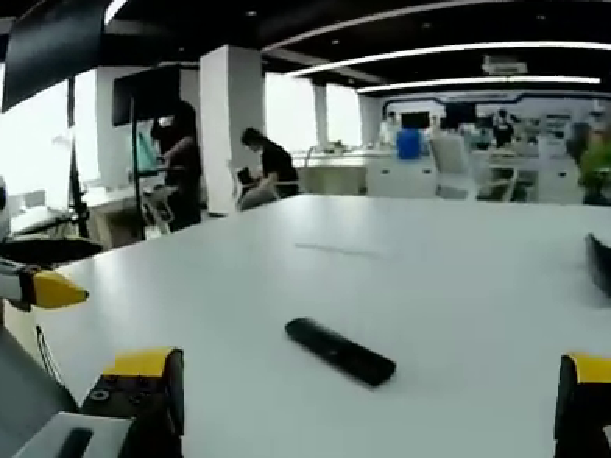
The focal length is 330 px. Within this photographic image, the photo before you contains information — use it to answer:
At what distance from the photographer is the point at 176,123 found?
7.447 ft

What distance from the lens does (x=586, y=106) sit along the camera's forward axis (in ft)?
9.921

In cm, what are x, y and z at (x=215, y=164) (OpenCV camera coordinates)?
(-109.7, -74.9, 382.5)

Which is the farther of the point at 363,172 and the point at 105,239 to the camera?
the point at 363,172

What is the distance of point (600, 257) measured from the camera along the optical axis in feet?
1.008

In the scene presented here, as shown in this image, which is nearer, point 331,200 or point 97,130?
point 331,200

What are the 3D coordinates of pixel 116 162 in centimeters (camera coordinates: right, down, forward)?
(-230.3, -70.8, 342.6)

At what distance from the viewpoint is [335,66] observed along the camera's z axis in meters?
4.314

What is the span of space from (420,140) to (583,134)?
5.633 feet

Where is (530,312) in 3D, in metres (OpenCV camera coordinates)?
(0.281, 0.117, 0.342)

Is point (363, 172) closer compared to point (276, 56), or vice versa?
point (363, 172)

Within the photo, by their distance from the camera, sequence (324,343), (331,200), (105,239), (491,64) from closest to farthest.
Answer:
(324,343) → (331,200) → (105,239) → (491,64)

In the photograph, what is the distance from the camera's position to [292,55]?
14.023 ft

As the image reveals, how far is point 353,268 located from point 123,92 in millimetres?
1887

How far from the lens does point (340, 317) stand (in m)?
0.424

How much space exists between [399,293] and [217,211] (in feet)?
11.971

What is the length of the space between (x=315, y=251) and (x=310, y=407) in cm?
43.7

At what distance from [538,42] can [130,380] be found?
14.875 feet

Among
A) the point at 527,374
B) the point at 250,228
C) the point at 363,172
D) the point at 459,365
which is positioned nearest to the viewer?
the point at 527,374

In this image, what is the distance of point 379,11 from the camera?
9.083 feet

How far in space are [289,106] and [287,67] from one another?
0.607 m

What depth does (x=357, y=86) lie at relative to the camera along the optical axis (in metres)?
4.491

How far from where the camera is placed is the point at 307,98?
463.9 cm
